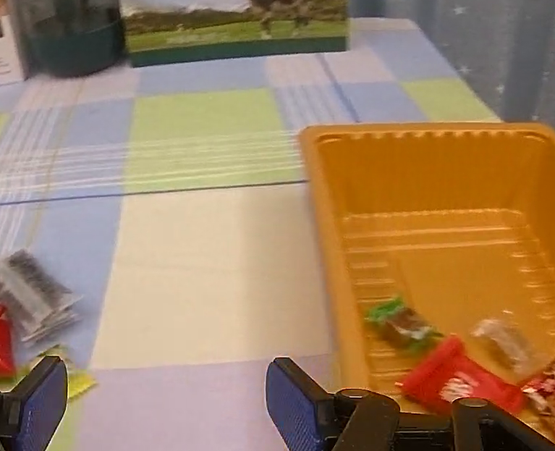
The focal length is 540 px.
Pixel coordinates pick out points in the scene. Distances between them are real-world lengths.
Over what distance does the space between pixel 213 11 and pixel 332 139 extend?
0.315 metres

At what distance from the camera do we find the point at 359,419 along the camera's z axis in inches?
3.48

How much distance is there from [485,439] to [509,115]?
3.444ft

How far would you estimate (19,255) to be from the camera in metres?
0.357

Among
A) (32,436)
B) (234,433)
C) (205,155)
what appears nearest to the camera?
(32,436)

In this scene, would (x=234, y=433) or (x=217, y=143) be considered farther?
(x=217, y=143)

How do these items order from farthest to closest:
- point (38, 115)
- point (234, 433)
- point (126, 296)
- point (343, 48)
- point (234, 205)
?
1. point (343, 48)
2. point (38, 115)
3. point (234, 205)
4. point (126, 296)
5. point (234, 433)

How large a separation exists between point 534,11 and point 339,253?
2.850 ft

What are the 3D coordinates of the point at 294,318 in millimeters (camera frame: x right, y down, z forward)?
(12, 59, 345)

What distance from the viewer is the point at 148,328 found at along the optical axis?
0.337 meters

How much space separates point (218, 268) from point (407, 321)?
0.137m

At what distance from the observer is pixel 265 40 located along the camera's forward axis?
2.120 feet

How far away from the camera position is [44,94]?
60.0 cm

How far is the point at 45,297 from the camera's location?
328 mm

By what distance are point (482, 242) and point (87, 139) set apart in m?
0.375

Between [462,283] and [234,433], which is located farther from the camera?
[462,283]

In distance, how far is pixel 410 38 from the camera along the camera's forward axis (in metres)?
0.711

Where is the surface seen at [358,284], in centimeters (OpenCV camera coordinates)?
(5.6, 3.9, 36.5)

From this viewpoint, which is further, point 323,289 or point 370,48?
point 370,48

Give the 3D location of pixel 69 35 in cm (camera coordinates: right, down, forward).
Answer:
(-24.5, -23.5, 59.8)

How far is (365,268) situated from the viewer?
0.376m

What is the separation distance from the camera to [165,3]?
60.1cm

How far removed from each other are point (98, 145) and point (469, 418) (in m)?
0.474
